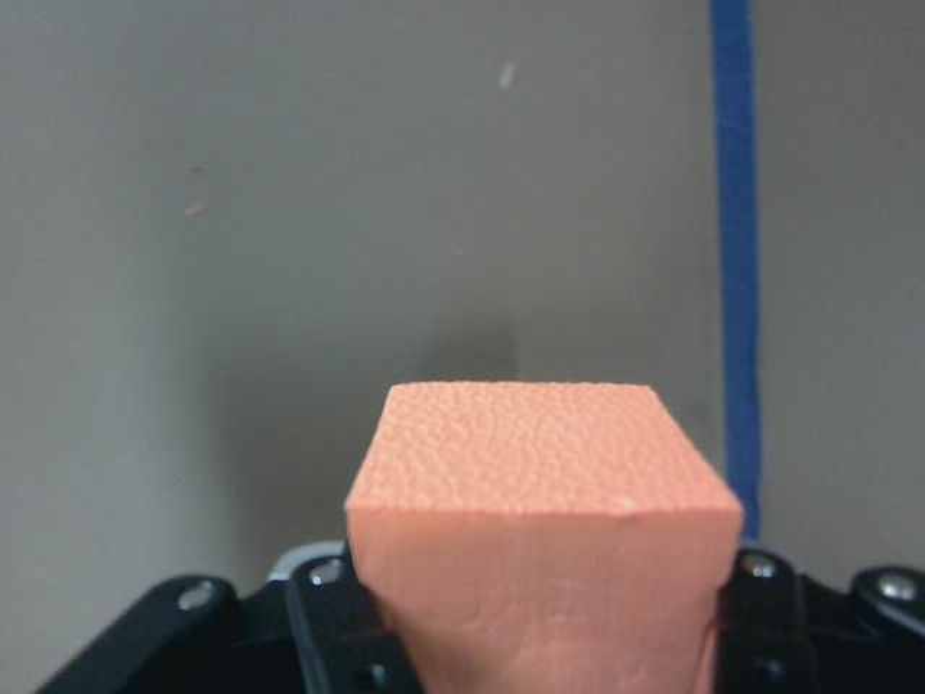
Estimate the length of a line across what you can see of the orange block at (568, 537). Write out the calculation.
Real size ≈ 5.7 cm
Edge pixels: (350, 537), (736, 537)
Apparent size = 736 - 350 = 386 px
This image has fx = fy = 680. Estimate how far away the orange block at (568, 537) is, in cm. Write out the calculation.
Distance from the camera = focal length × real size / apparent size = 680 × 5.7 / 386 = 10.0 cm
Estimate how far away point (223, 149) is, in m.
0.160
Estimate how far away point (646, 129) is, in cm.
15.6
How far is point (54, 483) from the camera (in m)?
0.181
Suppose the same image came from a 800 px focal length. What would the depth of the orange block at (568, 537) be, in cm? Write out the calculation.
Distance from the camera = focal length × real size / apparent size = 800 × 5.7 / 386 = 11.8 cm
